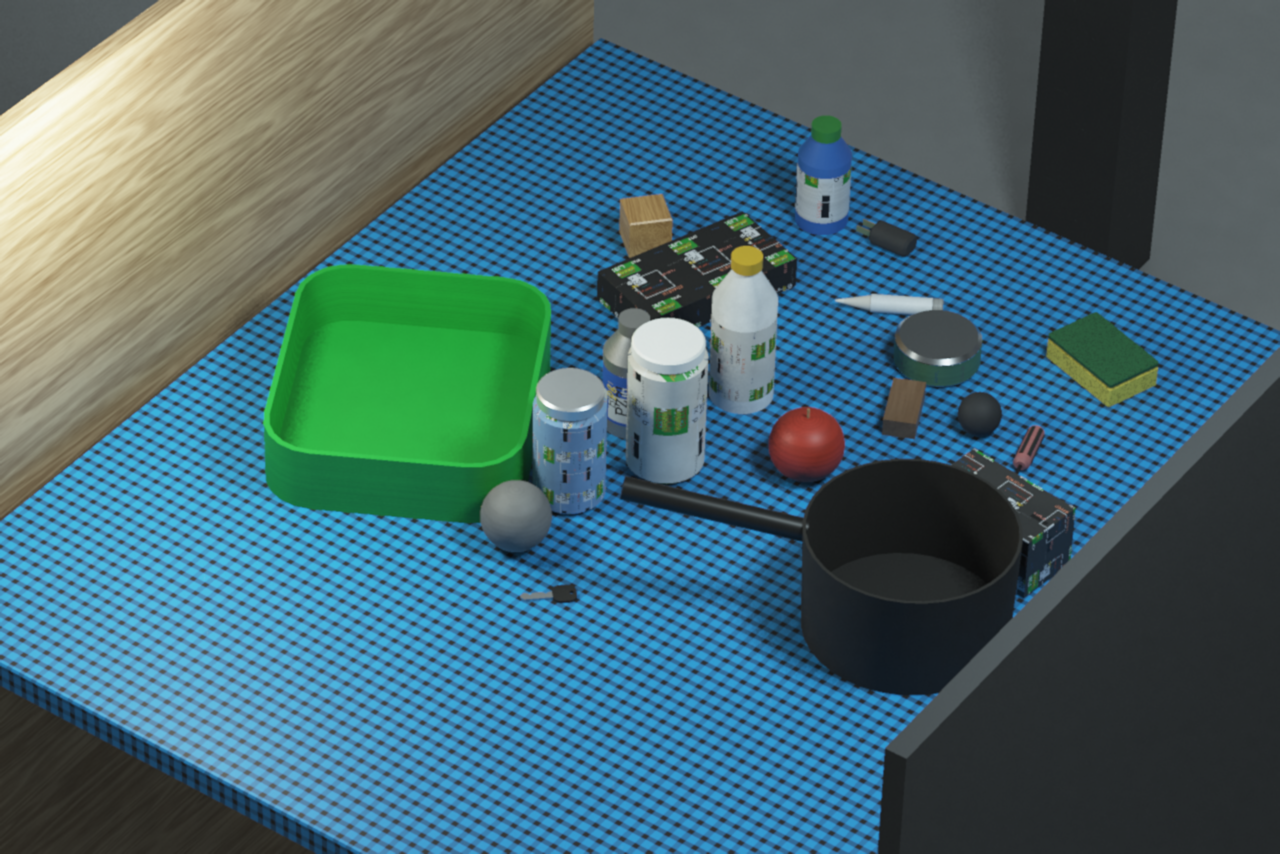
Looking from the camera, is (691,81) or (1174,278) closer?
(691,81)

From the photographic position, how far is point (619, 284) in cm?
505.7

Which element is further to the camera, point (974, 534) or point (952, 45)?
point (952, 45)

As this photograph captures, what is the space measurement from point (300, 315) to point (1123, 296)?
2.690ft

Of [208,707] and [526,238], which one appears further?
[526,238]

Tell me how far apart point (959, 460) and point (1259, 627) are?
1.268ft

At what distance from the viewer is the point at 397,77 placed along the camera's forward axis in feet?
16.897

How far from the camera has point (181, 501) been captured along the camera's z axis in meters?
4.850

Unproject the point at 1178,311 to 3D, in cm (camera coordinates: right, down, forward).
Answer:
(53.4, -11.4, 510.2)

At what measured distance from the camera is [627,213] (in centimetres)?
513.3

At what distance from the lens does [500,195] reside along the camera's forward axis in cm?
522.3

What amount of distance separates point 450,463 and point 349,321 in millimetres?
317

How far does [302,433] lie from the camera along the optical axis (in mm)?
4925

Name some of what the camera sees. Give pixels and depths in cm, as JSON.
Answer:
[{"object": "key", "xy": [556, 594], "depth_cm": 475.6}, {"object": "jar", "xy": [570, 440], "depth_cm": 478.1}]

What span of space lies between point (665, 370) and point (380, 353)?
1.180ft

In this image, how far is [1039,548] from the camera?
4.745 m

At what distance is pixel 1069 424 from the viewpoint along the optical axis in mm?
4964

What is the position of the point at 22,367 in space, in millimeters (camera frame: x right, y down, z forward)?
(-574, -55, 4784)
